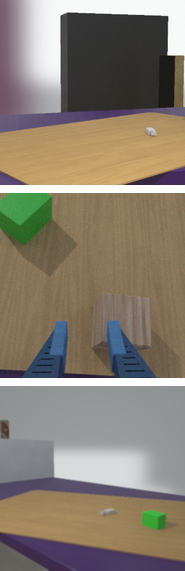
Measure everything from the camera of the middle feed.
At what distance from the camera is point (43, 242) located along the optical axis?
215 mm

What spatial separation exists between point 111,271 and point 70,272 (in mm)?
42

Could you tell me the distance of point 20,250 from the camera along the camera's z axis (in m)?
0.207

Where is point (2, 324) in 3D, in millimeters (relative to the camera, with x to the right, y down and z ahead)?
(-78, 33, 179)

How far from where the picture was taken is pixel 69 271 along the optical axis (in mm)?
208

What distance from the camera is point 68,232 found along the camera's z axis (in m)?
0.225

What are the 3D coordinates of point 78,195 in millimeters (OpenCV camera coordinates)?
(-17, -105, 245)

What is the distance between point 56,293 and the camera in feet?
0.650

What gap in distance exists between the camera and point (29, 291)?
7.64 inches

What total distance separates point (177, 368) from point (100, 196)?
0.656ft

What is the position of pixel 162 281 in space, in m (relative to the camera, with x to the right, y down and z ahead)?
(0.073, -0.004, 0.223)

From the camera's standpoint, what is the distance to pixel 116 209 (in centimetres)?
24.8

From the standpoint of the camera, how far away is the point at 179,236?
0.816ft

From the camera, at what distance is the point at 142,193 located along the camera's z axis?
264 millimetres

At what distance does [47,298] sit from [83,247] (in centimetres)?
6.6
